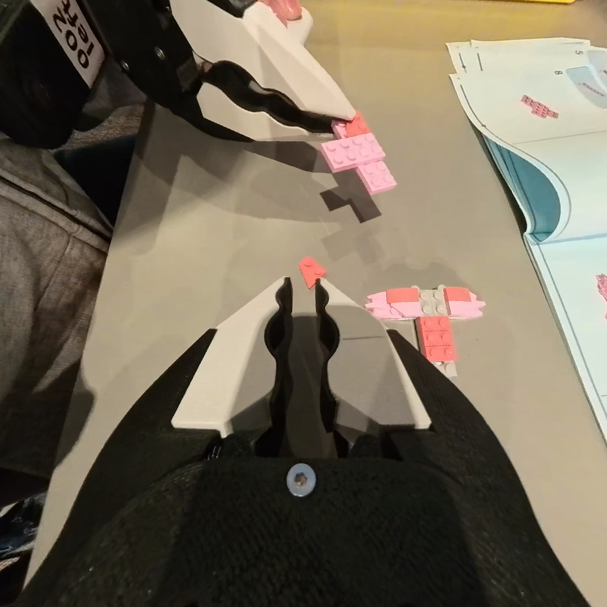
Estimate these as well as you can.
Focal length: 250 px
**Question:** Where along the depth axis is the pink plate assembly located at (359, 154), counting from the camera? Answer in a sentence.
**Answer:** The depth is 13.2 centimeters.

**Question:** Depth estimate for the small red wedge plate located at (312, 271), please. Tell me briefly.
**Answer:** 15.6 centimeters from the camera.

**Question:** camera distance: the surface at (583, 284) less than the surface at (83, 138)? (yes/no)
**Answer:** Yes

